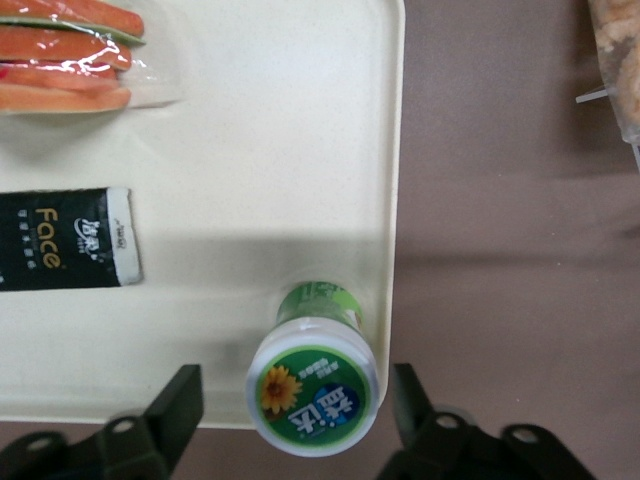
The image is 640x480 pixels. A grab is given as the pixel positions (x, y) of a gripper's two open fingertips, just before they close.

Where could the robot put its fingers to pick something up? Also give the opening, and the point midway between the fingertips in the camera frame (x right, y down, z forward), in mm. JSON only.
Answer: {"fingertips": [[235, 353], [397, 369]], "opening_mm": 77, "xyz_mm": [-4, 57, 182]}

